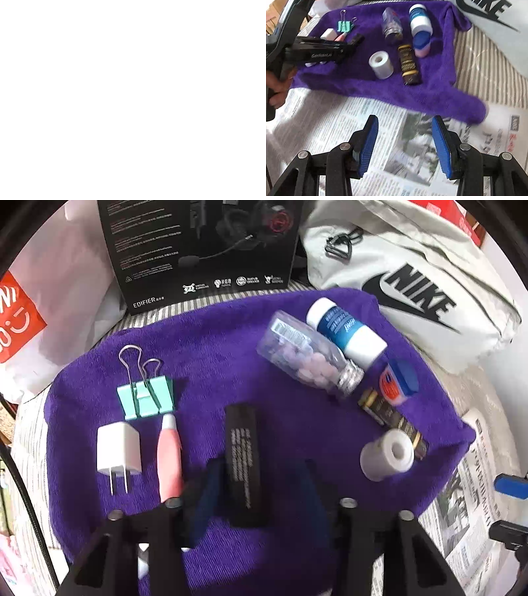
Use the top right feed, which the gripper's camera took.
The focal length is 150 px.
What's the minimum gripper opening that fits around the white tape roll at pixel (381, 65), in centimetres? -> That'd be about 2.8 cm.
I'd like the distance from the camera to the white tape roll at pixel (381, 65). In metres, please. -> 0.195 m.
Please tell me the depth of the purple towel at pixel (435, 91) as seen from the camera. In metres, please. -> Looks like 0.156 m.
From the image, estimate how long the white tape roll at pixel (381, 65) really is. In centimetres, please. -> Estimated 4.2 cm.
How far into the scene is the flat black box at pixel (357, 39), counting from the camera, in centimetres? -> The depth is 26.5 cm.
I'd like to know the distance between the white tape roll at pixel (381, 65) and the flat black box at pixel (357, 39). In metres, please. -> About 0.111 m.
